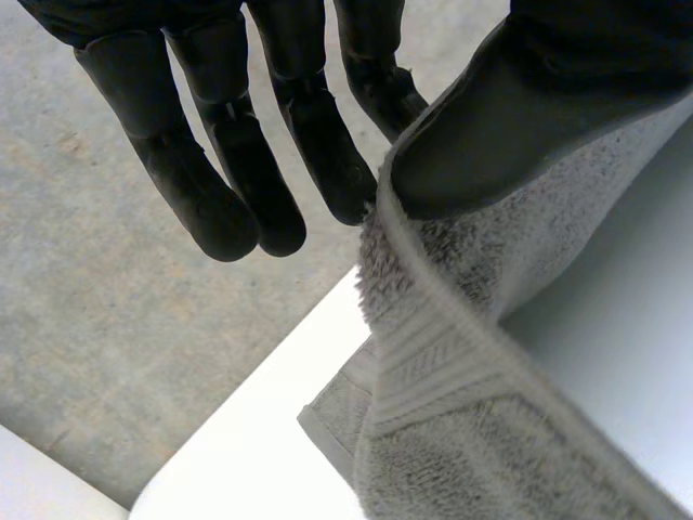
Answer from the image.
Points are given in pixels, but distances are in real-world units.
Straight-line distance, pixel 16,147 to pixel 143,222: 175 mm.
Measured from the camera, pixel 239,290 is 662 mm away.
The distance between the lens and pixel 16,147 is 546 mm.
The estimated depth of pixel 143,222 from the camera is 607 mm.
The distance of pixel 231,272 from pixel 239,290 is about 32 mm.
